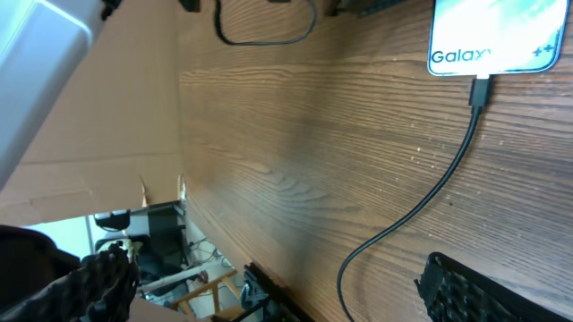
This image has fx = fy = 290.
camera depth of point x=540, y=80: 19.1cm
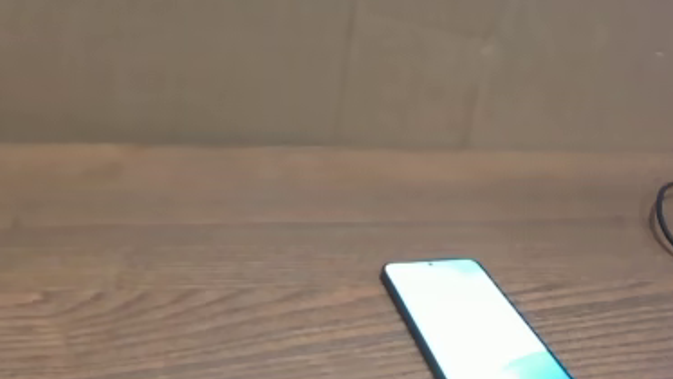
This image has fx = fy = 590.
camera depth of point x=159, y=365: 32.1cm
